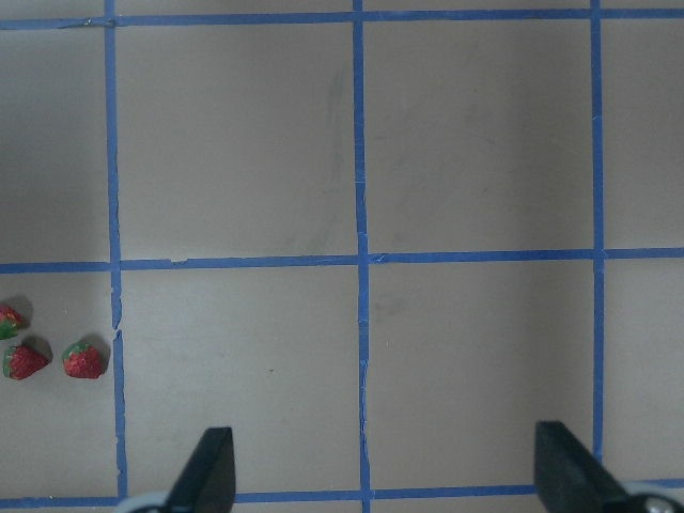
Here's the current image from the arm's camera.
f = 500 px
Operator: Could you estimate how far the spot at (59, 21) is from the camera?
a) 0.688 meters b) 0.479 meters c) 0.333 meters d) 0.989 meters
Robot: b) 0.479 meters
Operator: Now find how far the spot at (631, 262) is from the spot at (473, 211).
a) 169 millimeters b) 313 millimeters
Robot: a) 169 millimeters
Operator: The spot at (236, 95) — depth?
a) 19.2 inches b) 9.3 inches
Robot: a) 19.2 inches
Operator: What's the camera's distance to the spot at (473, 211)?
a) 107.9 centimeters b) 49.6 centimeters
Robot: b) 49.6 centimeters
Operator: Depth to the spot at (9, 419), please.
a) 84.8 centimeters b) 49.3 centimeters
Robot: b) 49.3 centimeters
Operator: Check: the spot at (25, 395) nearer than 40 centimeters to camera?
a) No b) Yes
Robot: a) No
